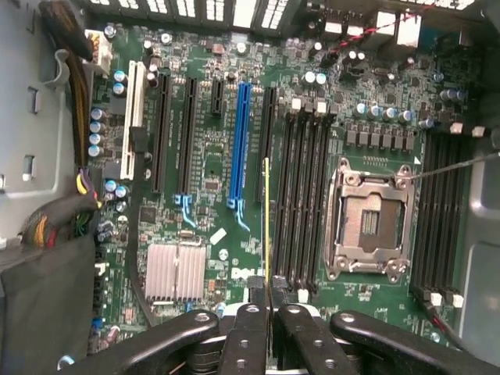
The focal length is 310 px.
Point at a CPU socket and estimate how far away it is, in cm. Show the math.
Position in the image: (369, 206)
Endpoints: (365, 272), (371, 173)
Apparent size = sqrt((371 - 365)**2 + (272 - 173)**2) = 99 px
Real size ~ 8.3 cm
Distance from the camera = focal length * real size / apparent size = 310 * 8.3 / 99 = 26.0 cm
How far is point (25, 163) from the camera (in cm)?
17.2
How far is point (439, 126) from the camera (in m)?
0.247
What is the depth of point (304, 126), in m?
0.244
